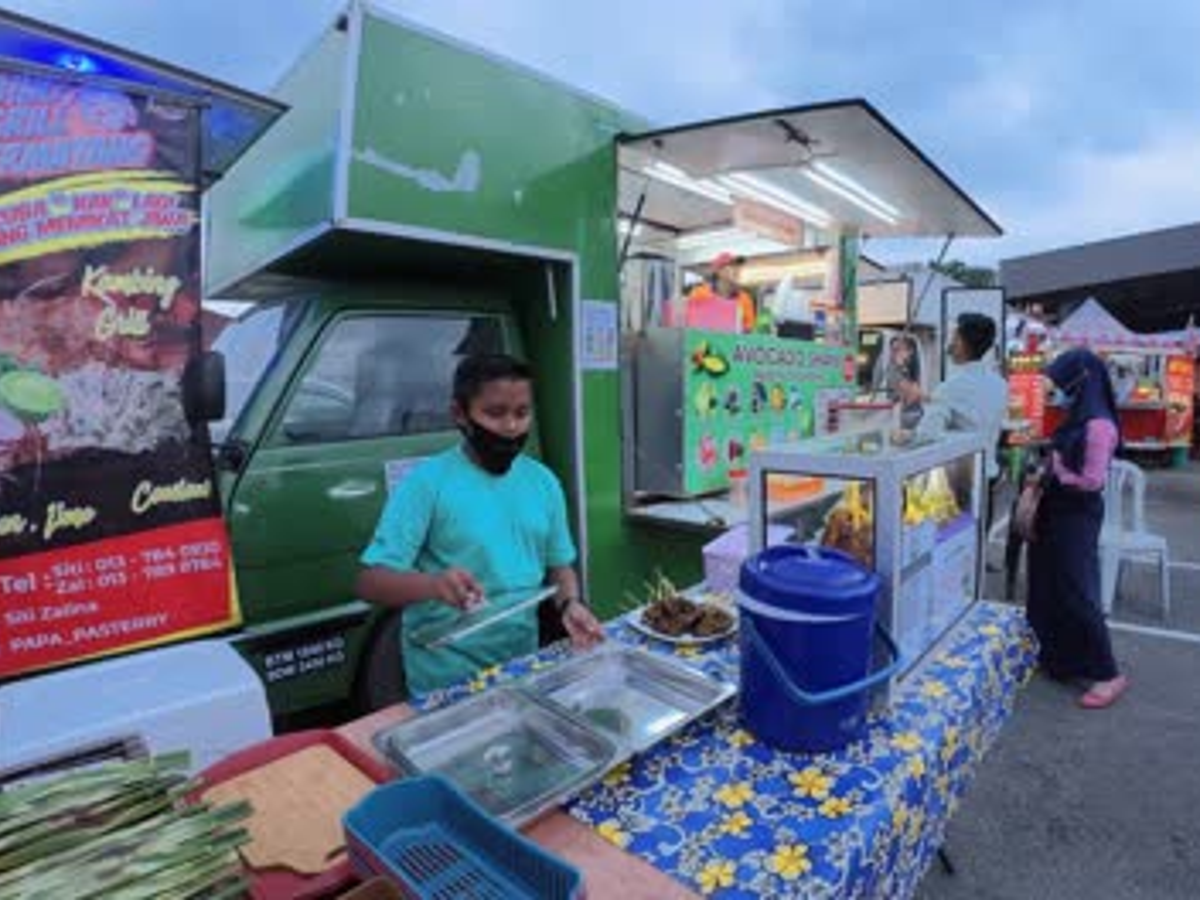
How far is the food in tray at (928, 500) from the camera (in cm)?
184.6
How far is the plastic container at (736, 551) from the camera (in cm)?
227.1
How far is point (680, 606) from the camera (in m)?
1.936
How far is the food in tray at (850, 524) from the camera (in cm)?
165.8
